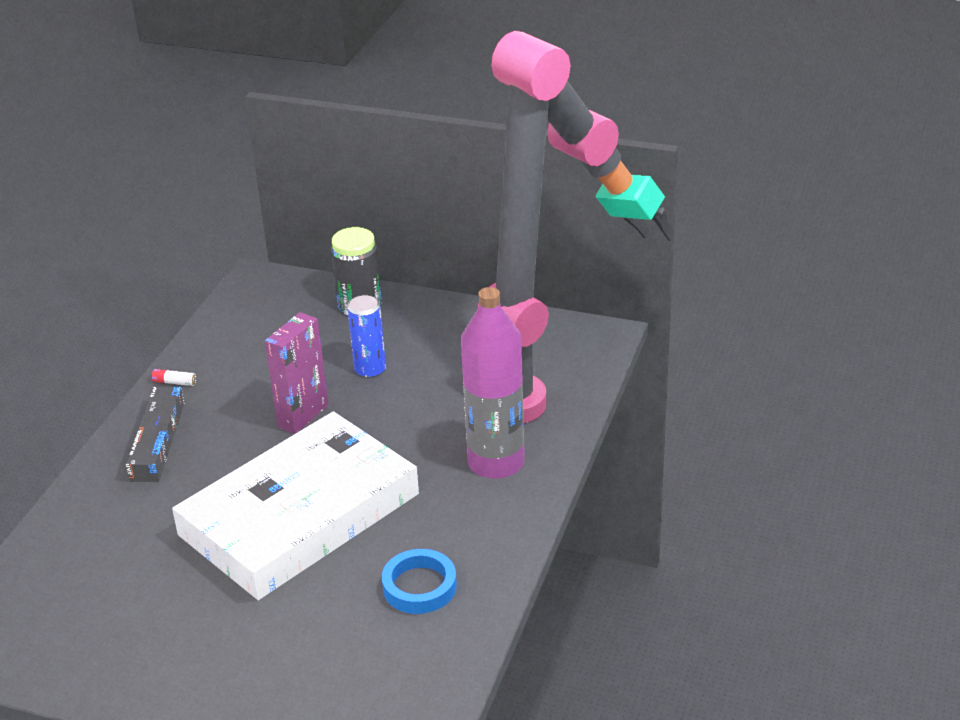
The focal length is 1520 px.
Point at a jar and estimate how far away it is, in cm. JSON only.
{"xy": [355, 266], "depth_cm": 260.2}
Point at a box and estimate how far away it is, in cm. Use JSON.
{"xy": [295, 503], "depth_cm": 220.5}
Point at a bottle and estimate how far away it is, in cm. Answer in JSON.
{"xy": [493, 390], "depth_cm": 221.3}
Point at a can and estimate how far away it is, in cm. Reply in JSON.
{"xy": [366, 336], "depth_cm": 247.5}
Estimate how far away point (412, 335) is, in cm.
262.1
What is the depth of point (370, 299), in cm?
247.6
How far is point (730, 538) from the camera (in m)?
3.196
